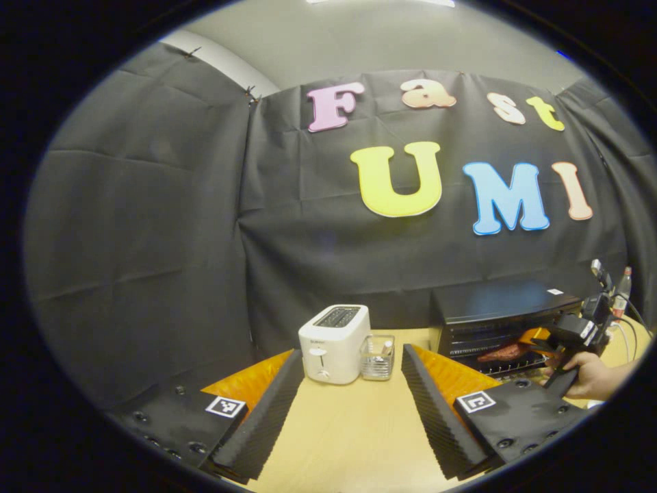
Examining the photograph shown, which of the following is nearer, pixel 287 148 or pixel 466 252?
pixel 466 252

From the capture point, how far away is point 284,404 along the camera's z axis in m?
0.09

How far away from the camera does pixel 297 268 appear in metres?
0.84

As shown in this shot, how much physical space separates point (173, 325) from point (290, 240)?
563 mm

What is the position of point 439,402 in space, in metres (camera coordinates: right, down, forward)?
(0.047, 0.078, 0.063)

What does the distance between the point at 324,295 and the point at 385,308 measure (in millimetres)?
239

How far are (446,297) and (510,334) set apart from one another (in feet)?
0.71

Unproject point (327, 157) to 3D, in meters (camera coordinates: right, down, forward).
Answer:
(-0.010, -0.420, 0.841)

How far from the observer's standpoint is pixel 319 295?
2.724ft

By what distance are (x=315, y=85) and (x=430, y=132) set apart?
0.76 metres

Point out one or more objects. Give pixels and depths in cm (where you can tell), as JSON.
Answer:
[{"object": "oven", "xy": [502, 308], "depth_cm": 33.5}, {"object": "small clear container", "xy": [378, 356]}, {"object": "food", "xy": [502, 355], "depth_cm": 30.7}, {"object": "white toaster", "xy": [334, 341], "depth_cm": 42.5}]

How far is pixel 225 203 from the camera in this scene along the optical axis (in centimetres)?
77.6

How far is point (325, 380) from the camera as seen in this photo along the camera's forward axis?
0.45 m

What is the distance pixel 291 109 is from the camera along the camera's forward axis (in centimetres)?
91.1

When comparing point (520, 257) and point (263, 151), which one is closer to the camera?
point (520, 257)

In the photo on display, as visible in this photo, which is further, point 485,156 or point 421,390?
point 485,156

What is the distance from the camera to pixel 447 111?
69.2 centimetres

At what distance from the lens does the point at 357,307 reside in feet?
2.02
